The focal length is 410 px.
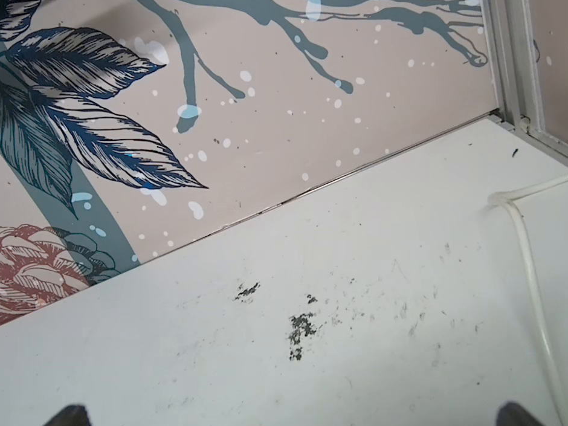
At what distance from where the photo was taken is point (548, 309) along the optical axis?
0.28m

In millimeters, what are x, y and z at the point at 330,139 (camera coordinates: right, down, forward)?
(65, -95, 558)

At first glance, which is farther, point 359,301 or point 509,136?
point 509,136

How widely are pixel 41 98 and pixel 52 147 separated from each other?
61 mm

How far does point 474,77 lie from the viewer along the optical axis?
1.725 ft

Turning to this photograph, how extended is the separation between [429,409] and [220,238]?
0.34 m

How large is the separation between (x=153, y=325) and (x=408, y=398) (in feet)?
0.93

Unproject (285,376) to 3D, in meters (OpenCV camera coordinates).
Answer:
(0.002, 0.119, 0.325)

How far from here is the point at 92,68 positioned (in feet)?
1.66

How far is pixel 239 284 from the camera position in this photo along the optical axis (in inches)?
17.53

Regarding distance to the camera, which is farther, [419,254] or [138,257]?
[138,257]

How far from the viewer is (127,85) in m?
0.52

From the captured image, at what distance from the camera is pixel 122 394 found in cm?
38.5

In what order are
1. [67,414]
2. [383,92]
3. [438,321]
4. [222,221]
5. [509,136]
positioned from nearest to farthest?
[67,414] → [438,321] → [509,136] → [383,92] → [222,221]

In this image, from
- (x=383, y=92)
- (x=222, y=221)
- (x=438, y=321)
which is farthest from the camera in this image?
(x=222, y=221)

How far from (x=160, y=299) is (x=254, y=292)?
132mm

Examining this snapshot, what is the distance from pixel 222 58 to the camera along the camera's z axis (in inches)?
19.98

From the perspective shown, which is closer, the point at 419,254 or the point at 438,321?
the point at 438,321

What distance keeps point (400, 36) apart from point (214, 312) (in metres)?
0.38

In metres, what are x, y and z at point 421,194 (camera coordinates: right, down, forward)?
(0.149, -0.020, 0.436)

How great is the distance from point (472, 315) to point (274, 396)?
157 mm

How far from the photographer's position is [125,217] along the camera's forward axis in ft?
1.95

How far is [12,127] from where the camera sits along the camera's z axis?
0.53m
